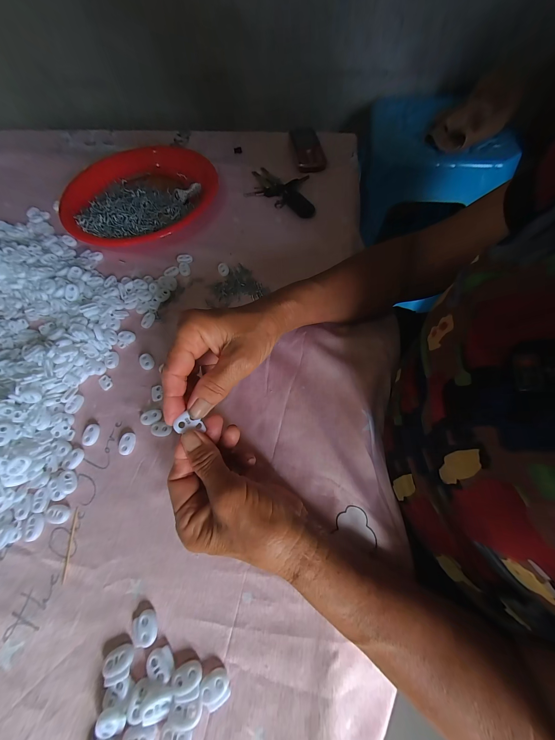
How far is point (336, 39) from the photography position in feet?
2.00

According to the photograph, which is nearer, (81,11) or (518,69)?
(518,69)

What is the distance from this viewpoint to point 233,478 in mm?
176

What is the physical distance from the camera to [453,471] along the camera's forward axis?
0.18m

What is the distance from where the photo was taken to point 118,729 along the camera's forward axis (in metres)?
0.17

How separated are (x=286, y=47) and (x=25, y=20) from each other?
2.014 feet

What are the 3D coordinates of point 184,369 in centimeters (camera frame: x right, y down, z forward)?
(-7.4, 0.0, 19.3)

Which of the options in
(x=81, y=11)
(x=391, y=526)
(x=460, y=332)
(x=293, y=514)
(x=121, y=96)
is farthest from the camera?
(x=121, y=96)

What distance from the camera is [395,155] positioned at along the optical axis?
488mm

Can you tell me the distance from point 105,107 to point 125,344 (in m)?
0.92

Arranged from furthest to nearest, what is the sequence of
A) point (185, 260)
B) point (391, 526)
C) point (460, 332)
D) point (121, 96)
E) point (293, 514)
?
point (121, 96) > point (185, 260) > point (391, 526) > point (460, 332) > point (293, 514)

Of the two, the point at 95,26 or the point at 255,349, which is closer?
the point at 255,349

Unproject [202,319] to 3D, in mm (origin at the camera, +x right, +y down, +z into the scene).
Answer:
(-59, -40, 191)

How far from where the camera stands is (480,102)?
502mm

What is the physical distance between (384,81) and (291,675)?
45.11 inches

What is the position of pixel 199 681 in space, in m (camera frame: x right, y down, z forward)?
(-0.058, 0.232, 0.181)

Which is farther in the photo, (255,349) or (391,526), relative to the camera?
(391,526)

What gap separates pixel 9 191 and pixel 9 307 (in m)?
0.30

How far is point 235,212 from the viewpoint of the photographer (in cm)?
40.9

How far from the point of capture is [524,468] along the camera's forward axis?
141 mm

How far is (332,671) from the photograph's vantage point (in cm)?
18.4

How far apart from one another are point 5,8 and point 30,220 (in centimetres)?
61.2

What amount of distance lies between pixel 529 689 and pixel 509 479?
0.455 feet
